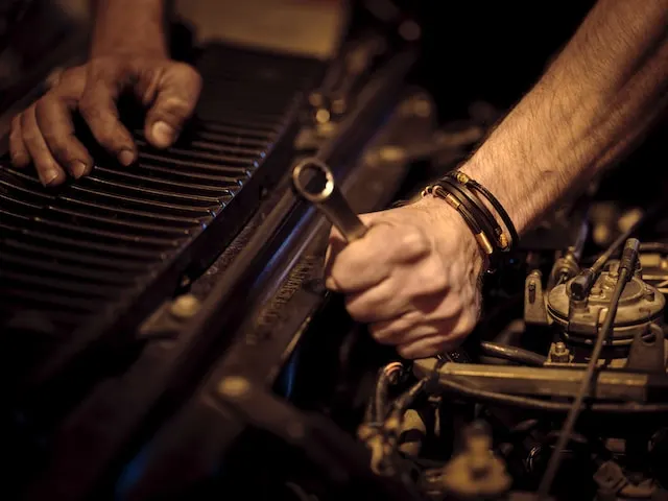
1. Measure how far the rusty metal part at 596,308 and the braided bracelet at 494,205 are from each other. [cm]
About 11.3 cm apart.
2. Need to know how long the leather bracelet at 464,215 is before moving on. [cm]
I make the leather bracelet at 464,215 about 7.0 cm.
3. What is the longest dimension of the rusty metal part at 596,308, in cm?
Approximately 8.5 cm.
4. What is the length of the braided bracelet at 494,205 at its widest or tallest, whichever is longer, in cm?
I'd guess 7.0 cm.
